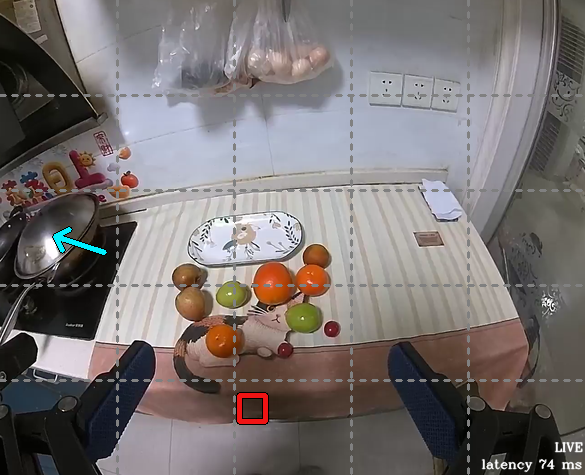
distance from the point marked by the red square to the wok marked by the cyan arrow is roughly 60.1 cm
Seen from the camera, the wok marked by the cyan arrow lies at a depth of 50.0 cm.
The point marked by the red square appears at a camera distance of 45.7 cm.
